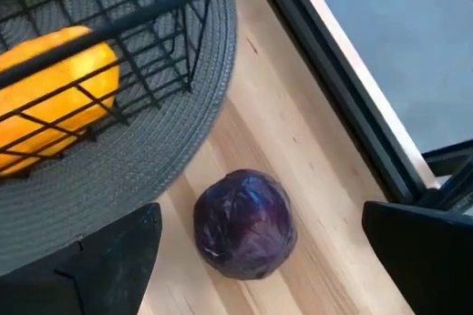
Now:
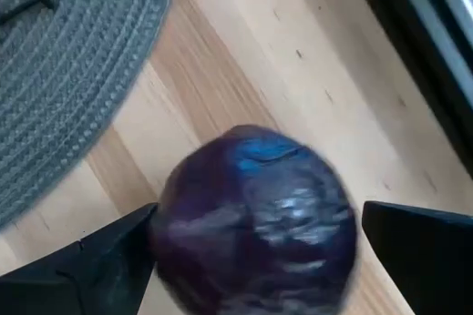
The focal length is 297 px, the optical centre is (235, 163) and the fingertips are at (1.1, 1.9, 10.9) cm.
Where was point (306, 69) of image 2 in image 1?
[298, 149]
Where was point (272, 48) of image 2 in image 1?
[278, 135]
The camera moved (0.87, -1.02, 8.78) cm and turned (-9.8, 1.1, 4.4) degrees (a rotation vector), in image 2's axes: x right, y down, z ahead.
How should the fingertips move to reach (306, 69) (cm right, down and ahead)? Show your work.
Match in image 1: (298, 149)
Lens distortion: small
With the camera's turn undone = (298, 149) rotated by (9.8, -1.1, -4.4) degrees = (290, 93)
Parallax in y = 93 - 69 = 24 px
Pixels from centre = 93 - 163 = -70 px
Depth = (focal length · move down - pixels from centre · move ahead) / parallax = (297 · (-1.02) - (-70) · 8.78) / 24 = (-302.94 - (-614.6)) / 24 = 311.66 / 24 = 13.0 cm
Right of the camera = (x - centre x) · depth / focal length = (306 - 235) · 13.0 / 297 = 3.1 cm
Down from the camera = (y - centre y) · depth / focal length = (69 - 163) · 13.0 / 297 = -4.1 cm
From the fingertips = (right, down, depth) - fingertips = (3.1, -4.1, 13.0) - (1.1, 1.9, 10.9) = (2.0, -6.0, 2.1) cm
If I closed now, would that point be between the fingertips? no
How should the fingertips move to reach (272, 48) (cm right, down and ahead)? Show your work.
Match in image 1: (278, 135)
Lens distortion: small
With the camera's turn undone = (278, 135) rotated by (9.8, -1.1, -4.4) degrees = (269, 79)
Parallax in y = 79 - 48 = 31 px
Pixels from centre = 79 - 163 = -84 px
Depth = (focal length · move down - pixels from centre · move ahead) / parallax = (297 · (-1.02) - (-84) · 8.78) / 31 = (-302.94 - (-737.52)) / 31 = 434.58 / 31 = 14.0 cm
Right of the camera = (x - centre x) · depth / focal length = (272 - 235) · 14.0 / 297 = 1.7 cm
Down from the camera = (y - centre y) · depth / focal length = (48 - 163) · 14.0 / 297 = -5.4 cm
From the fingertips = (right, down, depth) - fingertips = (1.7, -5.4, 14.0) - (1.1, 1.9, 10.9) = (0.6, -7.3, 3.1) cm
If I closed now, would that point be between the fingertips? no
